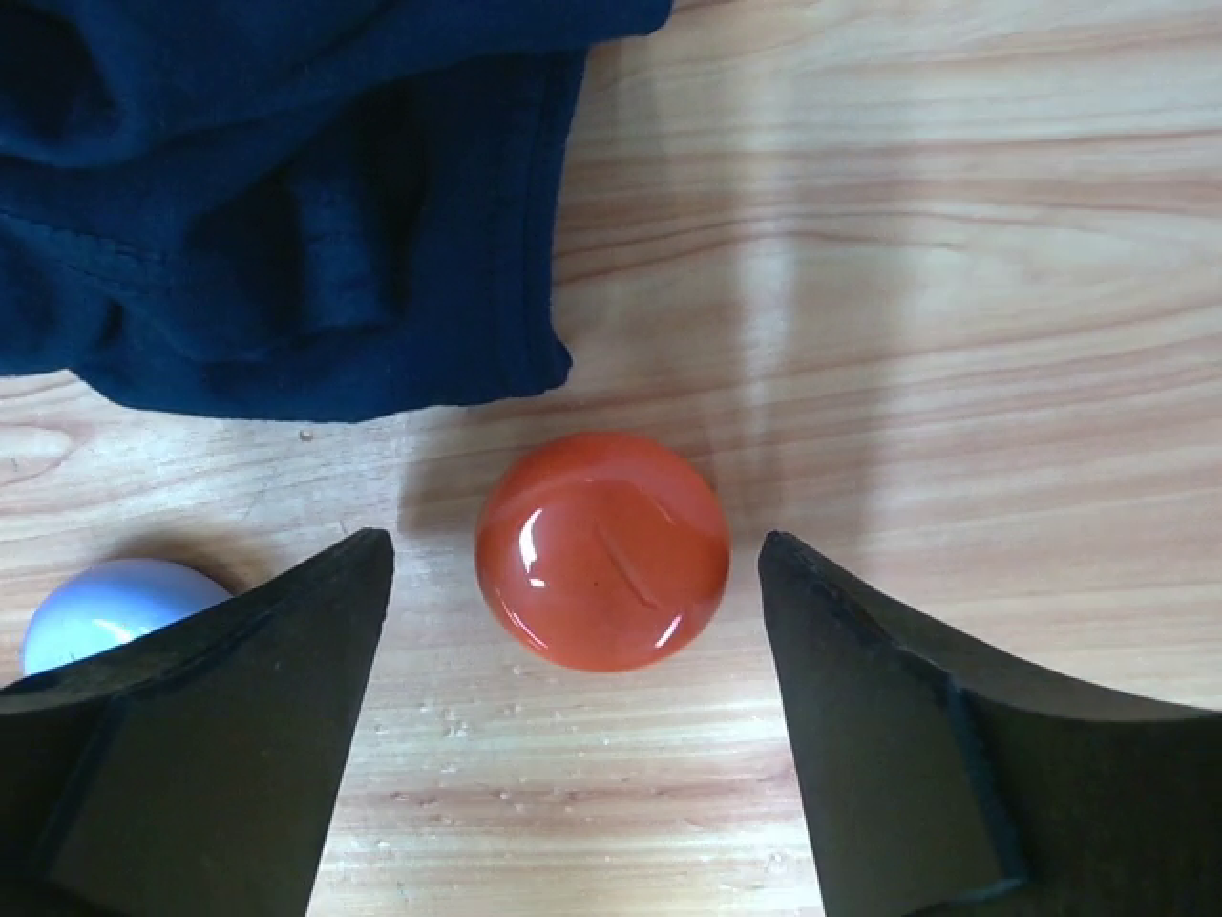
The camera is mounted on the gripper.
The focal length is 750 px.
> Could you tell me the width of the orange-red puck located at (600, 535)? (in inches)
1.9
